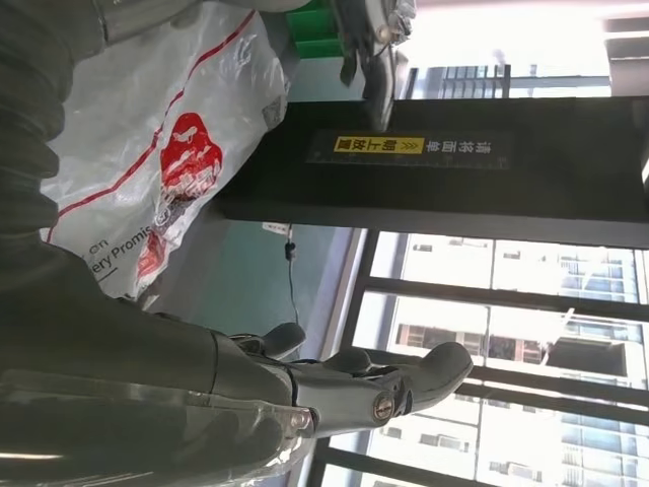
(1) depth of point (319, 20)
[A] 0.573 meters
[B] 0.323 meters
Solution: A
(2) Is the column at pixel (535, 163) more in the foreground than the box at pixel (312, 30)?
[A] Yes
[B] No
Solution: A
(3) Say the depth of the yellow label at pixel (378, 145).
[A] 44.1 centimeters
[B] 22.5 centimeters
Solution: A
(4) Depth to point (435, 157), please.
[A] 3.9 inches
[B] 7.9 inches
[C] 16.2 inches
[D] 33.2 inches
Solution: C
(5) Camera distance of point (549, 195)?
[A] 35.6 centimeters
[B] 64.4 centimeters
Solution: A
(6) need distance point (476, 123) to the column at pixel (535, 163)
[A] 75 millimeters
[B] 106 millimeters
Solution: A
